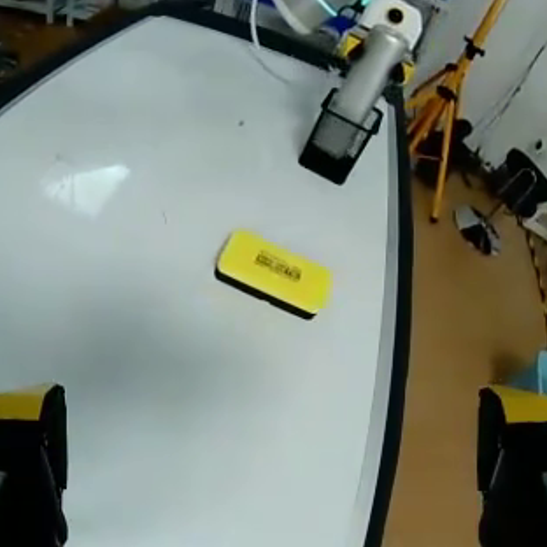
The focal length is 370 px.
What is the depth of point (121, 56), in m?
0.565
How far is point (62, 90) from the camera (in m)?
0.468
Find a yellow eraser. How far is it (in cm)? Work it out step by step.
Pixel: (256, 267)
Edges: (223, 251), (327, 298)
Span in pixels = √((327 - 223)² + (298 - 251)²) = 114 px
True span ≈ 11.0 cm
Depth = focal length × true span / span in pixels = 370 × 11.0 / 114 = 35.7 cm
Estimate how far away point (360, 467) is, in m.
0.274
